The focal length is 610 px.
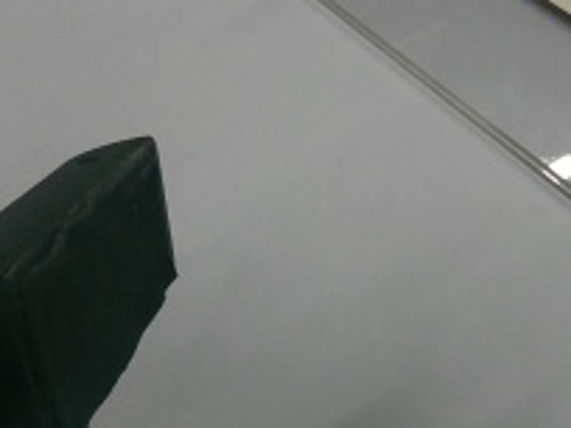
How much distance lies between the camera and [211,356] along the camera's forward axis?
14.1cm

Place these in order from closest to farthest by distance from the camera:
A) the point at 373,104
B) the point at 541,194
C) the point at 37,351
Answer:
the point at 37,351 < the point at 541,194 < the point at 373,104

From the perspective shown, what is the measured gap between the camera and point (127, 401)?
0.136 m

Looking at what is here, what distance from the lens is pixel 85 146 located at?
0.184 meters

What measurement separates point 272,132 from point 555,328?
3.85 inches

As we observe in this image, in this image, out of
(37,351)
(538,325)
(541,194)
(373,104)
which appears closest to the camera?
(37,351)

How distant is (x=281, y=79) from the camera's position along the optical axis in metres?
0.201

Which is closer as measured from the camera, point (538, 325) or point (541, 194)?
point (538, 325)

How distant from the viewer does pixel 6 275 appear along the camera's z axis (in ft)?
0.211

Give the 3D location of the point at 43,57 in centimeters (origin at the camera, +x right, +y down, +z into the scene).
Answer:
(-7.8, -5.1, 21.1)

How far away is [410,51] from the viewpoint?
208 mm

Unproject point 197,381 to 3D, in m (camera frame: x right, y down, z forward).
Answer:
(-0.018, 0.036, 0.138)

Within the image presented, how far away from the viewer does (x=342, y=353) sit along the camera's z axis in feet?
0.457

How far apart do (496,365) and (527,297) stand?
0.068 ft

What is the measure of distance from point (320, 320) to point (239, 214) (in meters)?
0.039

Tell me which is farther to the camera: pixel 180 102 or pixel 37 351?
pixel 180 102

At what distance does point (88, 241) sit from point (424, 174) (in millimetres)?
117

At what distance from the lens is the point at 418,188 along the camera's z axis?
0.169 m

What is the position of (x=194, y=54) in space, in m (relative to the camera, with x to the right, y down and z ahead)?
(-0.030, -0.054, 0.210)

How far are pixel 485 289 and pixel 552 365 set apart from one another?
0.95 inches

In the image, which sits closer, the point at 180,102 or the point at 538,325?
the point at 538,325

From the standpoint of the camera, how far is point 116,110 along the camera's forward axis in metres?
0.194

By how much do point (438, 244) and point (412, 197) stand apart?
0.017 meters
